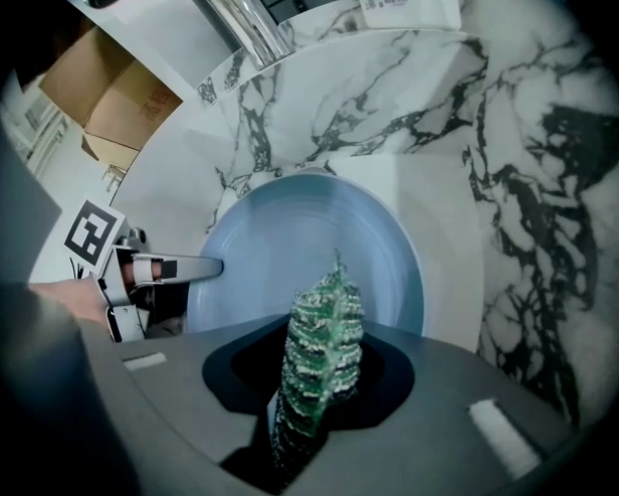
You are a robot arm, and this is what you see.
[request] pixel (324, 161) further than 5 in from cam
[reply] Yes
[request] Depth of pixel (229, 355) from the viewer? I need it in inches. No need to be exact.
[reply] I'd estimate 2 in.
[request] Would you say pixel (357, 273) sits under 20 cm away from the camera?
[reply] Yes
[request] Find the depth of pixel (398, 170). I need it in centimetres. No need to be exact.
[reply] The camera is 14 cm from pixel (398, 170).
